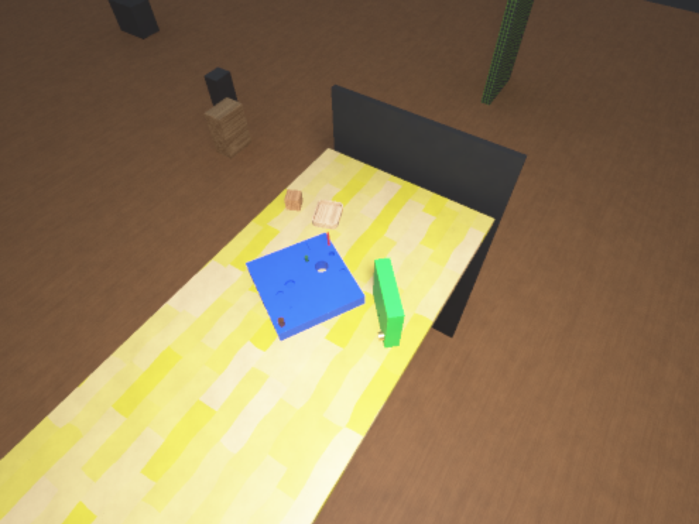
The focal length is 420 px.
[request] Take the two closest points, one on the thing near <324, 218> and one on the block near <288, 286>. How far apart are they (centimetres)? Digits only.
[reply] 4.2
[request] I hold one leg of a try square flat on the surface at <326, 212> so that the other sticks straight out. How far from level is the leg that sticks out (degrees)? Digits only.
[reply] 89
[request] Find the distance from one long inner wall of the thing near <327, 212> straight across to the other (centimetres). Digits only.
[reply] 6.5
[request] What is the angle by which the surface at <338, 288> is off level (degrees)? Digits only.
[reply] 0
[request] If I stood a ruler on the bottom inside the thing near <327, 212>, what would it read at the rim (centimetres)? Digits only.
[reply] 1.4
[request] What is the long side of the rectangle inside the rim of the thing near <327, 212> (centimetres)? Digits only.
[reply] 8.0
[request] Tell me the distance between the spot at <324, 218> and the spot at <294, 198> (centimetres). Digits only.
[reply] 9.6
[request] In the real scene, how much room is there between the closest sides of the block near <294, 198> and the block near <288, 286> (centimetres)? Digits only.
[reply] 13.0
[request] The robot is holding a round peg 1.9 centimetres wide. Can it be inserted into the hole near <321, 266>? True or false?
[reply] true
